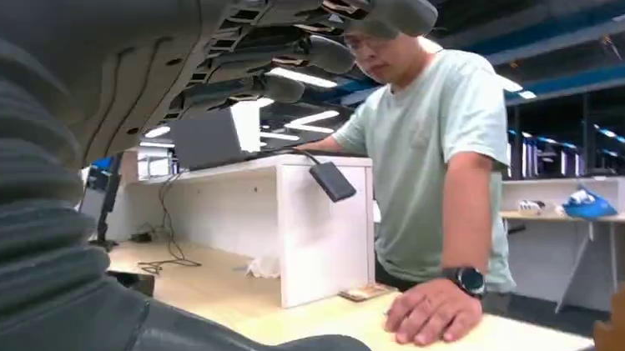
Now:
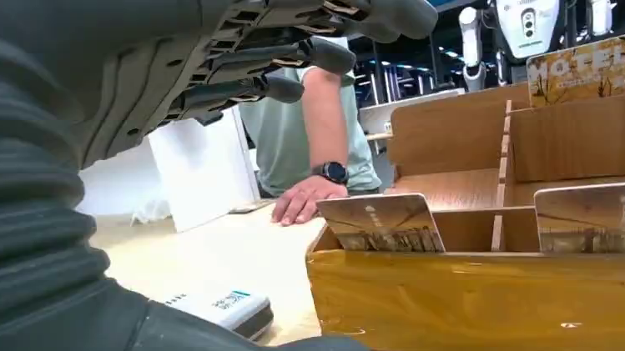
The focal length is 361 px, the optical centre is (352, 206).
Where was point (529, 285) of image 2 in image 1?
out of view
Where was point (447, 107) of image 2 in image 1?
out of view
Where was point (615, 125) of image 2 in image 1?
out of view
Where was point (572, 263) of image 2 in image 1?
out of view
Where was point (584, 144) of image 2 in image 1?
out of view
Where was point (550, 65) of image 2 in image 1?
out of view
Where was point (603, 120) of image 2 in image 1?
out of view
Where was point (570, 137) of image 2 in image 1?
out of view
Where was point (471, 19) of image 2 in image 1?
out of view
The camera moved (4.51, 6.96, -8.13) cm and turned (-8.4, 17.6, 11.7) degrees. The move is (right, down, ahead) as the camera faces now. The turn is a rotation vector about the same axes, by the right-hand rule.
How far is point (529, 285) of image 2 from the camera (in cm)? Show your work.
Same point in image 1: out of view, so can't triangulate
Estimated depth ~ 15.0 cm
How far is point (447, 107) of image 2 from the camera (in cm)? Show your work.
Same point in image 1: out of view, so can't triangulate
Estimated depth ~ 28.5 cm
